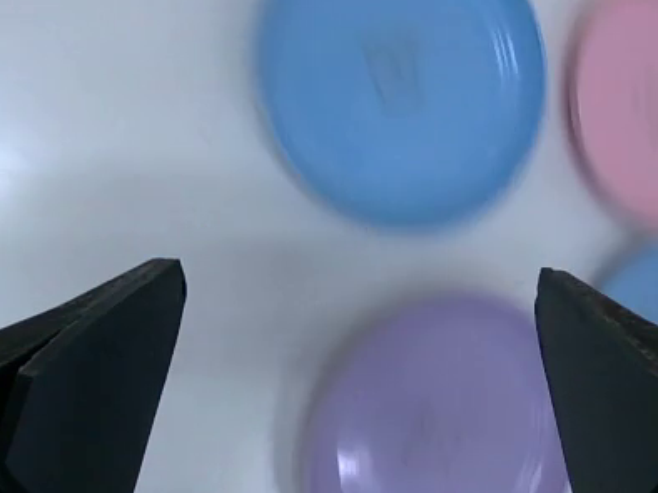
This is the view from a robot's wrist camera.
Input: Work out how far the spot at pixel 571,199 is from the camera's viewpoint. [centimetres]
Output: roughly 46.2 cm
Input: camera distance: the spot at pixel 615,166 less than the spot at pixel 353,268? Answer yes or no.
Output: no
Input: What's the 3D distance the spot at pixel 5,131 to the spot at pixel 615,166? [centimetres]
Output: roughly 40.0 cm
